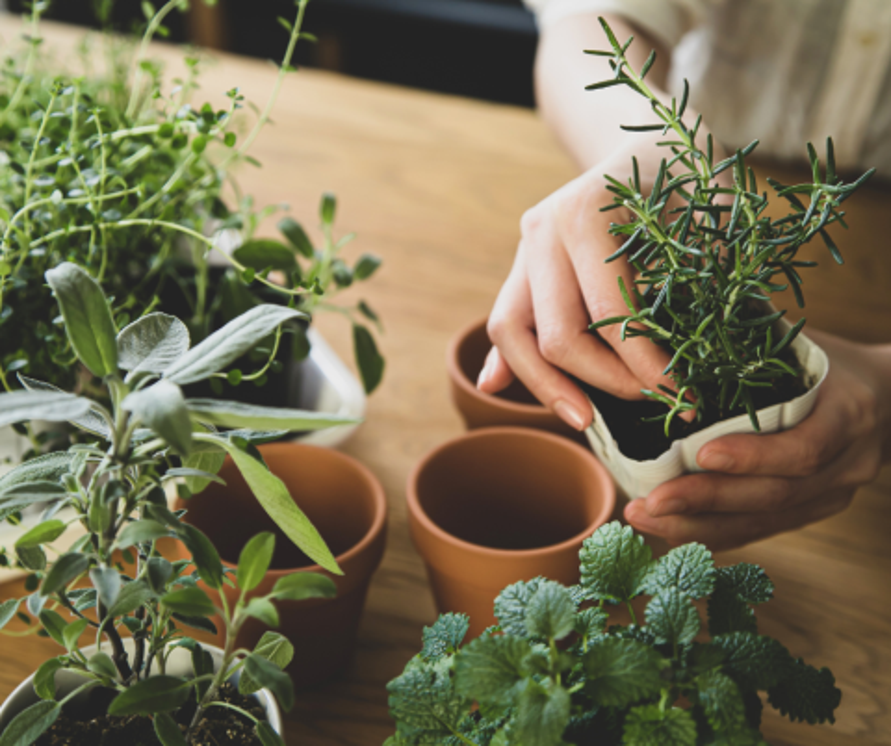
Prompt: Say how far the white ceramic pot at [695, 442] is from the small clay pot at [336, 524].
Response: Roughly 0.161 m.

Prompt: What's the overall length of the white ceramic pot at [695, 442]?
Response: Roughly 0.100 m.

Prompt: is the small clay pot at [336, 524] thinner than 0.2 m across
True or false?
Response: True.

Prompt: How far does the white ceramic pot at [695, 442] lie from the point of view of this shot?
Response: Roughly 0.517 m.

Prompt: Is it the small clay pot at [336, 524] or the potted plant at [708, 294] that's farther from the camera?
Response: The small clay pot.

